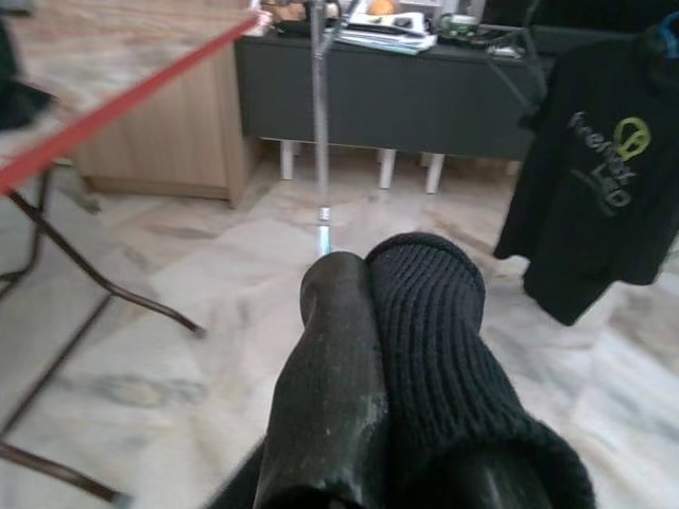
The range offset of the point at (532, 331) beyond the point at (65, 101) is 0.801 metres.
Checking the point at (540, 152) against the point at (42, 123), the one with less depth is the point at (42, 123).
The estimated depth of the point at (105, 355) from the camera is 0.983 metres.
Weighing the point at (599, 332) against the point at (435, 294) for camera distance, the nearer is the point at (435, 294).
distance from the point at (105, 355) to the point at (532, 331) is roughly 1.082 metres
